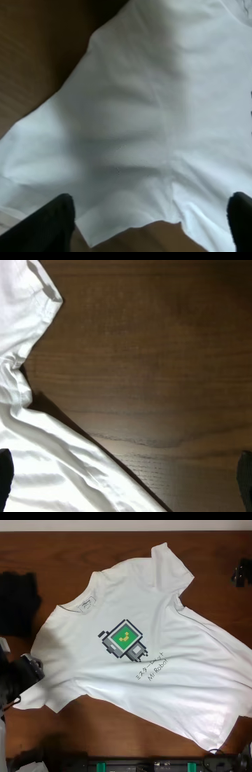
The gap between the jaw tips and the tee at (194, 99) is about 19.1 centimeters.
